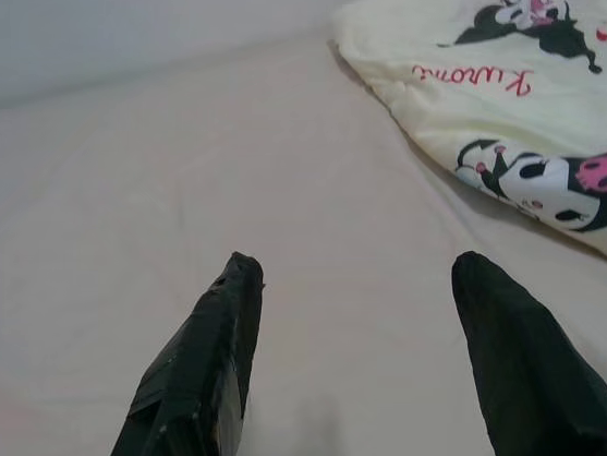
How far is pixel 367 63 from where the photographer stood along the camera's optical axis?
24.94 inches

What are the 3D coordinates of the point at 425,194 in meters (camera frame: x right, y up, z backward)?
(0.135, 0.037, -0.496)

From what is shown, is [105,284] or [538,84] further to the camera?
[538,84]

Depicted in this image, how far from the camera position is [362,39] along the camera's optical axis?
66.6cm

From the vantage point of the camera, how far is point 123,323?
42.9 cm

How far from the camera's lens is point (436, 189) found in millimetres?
498

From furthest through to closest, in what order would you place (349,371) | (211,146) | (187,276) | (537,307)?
(211,146) → (187,276) → (349,371) → (537,307)

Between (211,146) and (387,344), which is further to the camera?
(211,146)

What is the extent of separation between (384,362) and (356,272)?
0.096 metres

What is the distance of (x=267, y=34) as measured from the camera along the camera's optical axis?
31.26 inches

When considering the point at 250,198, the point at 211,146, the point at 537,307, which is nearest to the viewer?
the point at 537,307

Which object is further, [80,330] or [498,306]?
[80,330]

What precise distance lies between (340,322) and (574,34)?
51.5 centimetres

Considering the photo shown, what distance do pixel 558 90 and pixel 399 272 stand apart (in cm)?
30.4

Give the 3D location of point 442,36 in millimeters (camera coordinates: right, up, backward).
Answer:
(195, 267, -621)

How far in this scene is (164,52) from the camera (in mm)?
787

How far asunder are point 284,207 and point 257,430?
0.241 meters

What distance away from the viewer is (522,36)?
59.8 centimetres

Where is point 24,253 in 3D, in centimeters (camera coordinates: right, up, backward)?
(-30.8, -2.8, -49.6)

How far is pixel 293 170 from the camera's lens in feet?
1.802

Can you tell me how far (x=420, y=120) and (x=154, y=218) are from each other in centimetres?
33.2

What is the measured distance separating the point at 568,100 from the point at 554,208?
18.0cm

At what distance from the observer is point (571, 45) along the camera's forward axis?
58.2 cm
